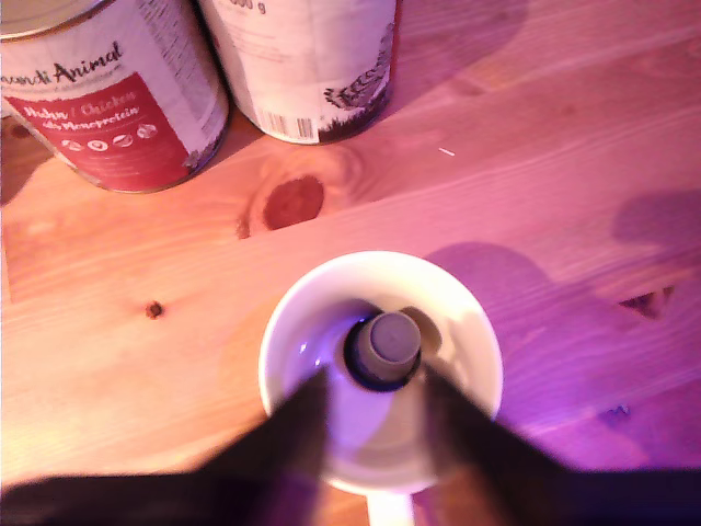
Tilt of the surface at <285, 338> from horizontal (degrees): 81 degrees
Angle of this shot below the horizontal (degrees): 71 degrees
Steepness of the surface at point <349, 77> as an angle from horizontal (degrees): 89 degrees
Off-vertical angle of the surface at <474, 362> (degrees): 15 degrees
